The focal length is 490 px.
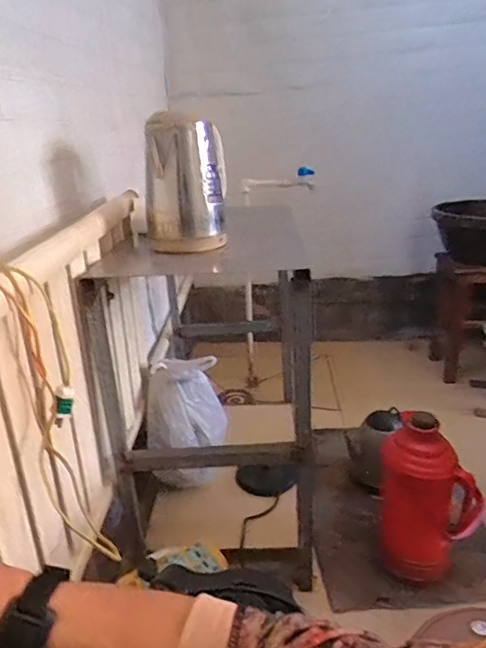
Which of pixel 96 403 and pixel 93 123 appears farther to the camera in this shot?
pixel 93 123

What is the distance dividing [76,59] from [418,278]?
1.53 m

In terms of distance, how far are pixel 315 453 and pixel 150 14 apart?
1.60m

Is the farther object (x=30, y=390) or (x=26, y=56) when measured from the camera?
(x=26, y=56)

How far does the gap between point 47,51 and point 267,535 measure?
107.4 centimetres

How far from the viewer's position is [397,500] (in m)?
1.06

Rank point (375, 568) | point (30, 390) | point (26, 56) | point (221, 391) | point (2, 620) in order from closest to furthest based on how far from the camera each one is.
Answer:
1. point (2, 620)
2. point (30, 390)
3. point (26, 56)
4. point (375, 568)
5. point (221, 391)

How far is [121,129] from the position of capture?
1.36 m

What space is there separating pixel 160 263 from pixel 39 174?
0.887 feet

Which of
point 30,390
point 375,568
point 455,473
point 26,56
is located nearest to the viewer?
point 30,390

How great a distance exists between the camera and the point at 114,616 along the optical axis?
0.34 m

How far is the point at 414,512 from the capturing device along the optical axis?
1.05 meters

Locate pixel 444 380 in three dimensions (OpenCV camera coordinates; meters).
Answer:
(0.785, 0.221, 1.927)

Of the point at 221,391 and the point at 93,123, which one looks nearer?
the point at 93,123

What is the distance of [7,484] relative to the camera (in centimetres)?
60.1

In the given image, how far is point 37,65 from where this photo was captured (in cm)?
86.3

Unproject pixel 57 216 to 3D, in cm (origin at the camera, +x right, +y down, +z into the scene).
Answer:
(-34.9, -20.2, 93.2)

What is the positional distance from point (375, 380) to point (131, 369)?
1223mm

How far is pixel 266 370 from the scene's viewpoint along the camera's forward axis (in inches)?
78.62

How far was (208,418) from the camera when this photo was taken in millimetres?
1262

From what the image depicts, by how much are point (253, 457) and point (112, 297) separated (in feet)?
1.39

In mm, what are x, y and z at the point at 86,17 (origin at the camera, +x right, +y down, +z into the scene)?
(-355, -695, 1121)

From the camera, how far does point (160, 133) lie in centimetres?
86.8
